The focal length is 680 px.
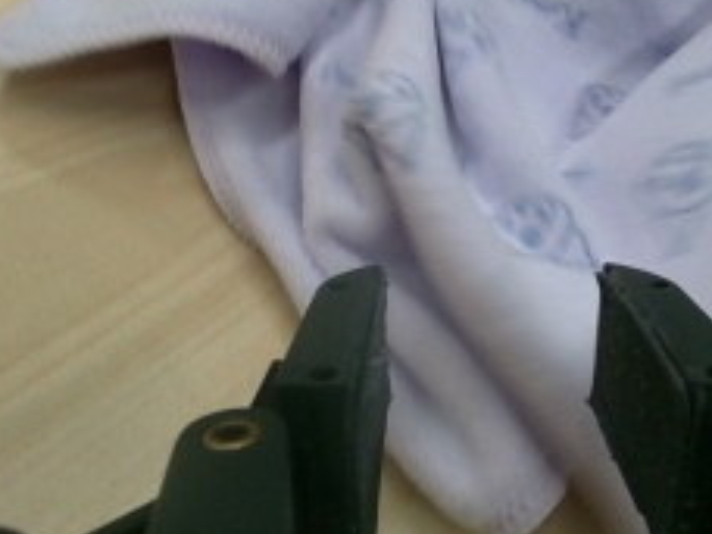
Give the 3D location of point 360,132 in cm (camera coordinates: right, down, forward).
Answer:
(0.1, -2.8, 14.3)

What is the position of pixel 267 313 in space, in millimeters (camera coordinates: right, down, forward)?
(-20, 11, 161)

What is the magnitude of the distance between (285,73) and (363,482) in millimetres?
137

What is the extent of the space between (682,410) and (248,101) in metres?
0.144

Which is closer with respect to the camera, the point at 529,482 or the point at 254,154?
the point at 529,482

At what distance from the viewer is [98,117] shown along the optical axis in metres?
0.185

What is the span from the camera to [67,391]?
0.141 metres

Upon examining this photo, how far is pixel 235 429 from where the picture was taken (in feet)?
0.230

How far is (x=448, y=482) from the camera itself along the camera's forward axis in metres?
0.132

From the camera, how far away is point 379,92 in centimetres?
13.9

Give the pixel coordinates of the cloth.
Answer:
(516, 232)

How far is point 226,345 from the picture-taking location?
15.4 cm

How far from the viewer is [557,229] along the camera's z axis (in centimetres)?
13.9

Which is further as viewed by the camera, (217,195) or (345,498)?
(217,195)

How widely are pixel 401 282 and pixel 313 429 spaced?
0.060 m

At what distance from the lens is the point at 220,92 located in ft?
0.599

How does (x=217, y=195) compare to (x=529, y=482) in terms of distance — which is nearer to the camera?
(x=529, y=482)
